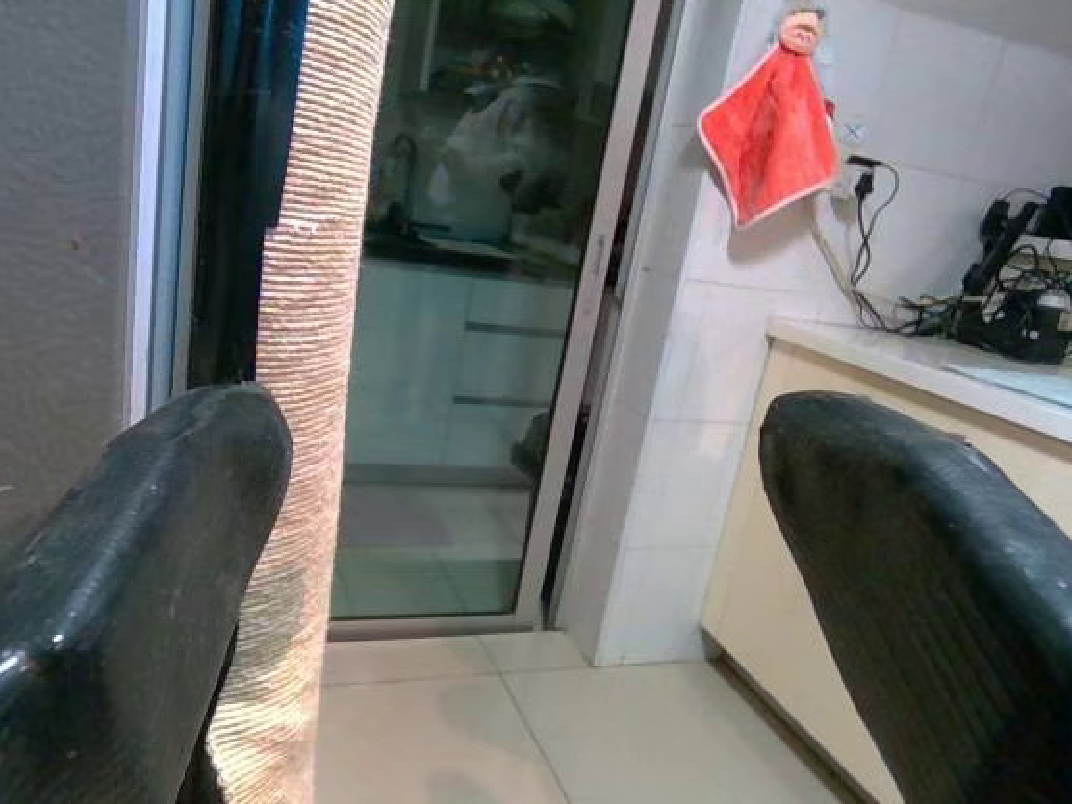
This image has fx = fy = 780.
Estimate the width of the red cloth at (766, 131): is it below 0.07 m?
nope
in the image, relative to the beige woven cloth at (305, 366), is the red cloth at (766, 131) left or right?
right
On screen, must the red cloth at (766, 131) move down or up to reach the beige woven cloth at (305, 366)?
down
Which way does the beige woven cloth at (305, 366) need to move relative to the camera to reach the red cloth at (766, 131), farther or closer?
farther
